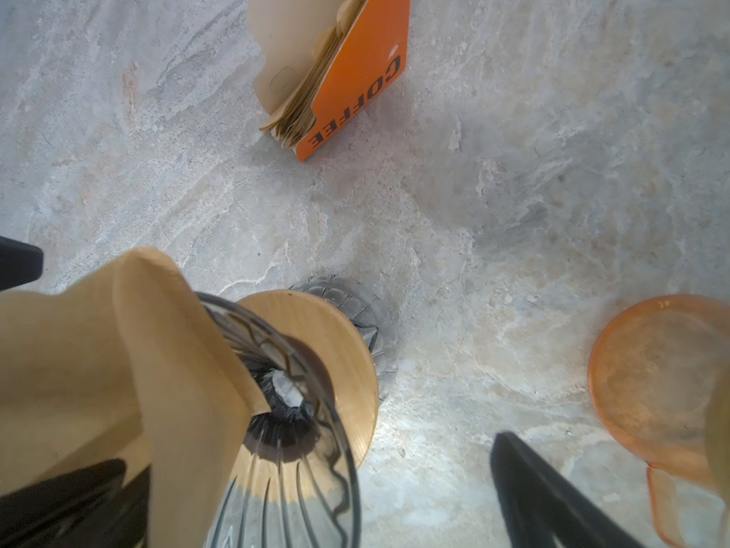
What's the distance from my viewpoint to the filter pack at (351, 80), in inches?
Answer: The filter pack at (351, 80) sits about 7.8 inches away.
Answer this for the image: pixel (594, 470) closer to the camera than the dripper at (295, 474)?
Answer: no
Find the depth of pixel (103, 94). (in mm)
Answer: 303 millimetres, roughly.
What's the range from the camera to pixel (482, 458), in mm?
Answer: Roughly 239 millimetres.
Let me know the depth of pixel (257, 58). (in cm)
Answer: The depth is 27.3 centimetres.
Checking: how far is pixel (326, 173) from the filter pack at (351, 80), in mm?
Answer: About 77 millimetres, straight-line.
